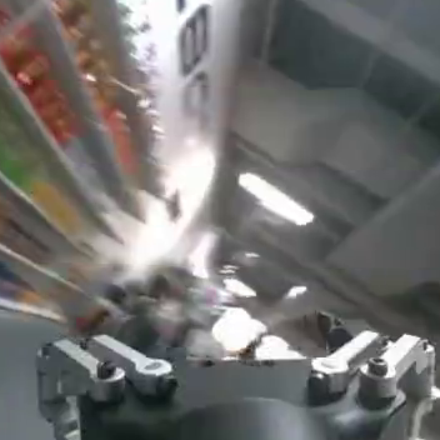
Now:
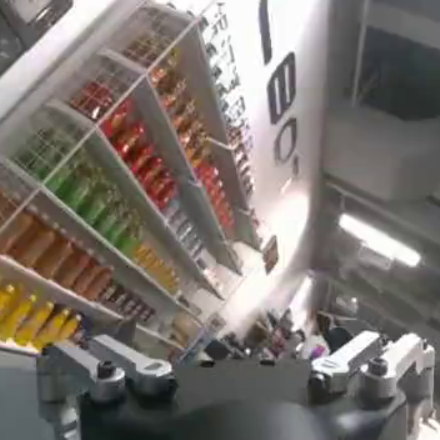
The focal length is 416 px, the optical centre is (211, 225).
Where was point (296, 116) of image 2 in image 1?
[207, 72]
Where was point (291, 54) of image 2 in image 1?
[205, 7]
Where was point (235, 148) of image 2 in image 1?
[142, 94]
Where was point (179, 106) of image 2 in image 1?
[83, 41]
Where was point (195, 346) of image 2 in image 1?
[95, 291]
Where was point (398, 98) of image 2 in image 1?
[302, 65]
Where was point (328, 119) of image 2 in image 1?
[237, 77]
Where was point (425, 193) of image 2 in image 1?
[318, 158]
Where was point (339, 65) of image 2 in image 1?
[251, 25]
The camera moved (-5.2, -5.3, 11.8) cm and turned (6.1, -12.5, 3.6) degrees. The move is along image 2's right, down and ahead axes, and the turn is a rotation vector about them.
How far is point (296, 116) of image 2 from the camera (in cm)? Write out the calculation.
Match in image 1: (207, 72)
Lens distortion: small
Without the rotation = (207, 72) rotated by (-6.1, 12.5, -3.6) degrees = (289, 116)
Disparity in x = 289 − 296 = -7 px, too small to triangulate
Depth ≈ 385.6 cm
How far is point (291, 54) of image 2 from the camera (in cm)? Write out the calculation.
Match in image 1: (205, 7)
Lens distortion: small
Without the rotation = (205, 7) rotated by (-6.1, 12.5, -3.6) degrees = (283, 56)
Disparity in x = 283 − 291 = -8 px, too small to triangulate
Depth ≈ 313.6 cm
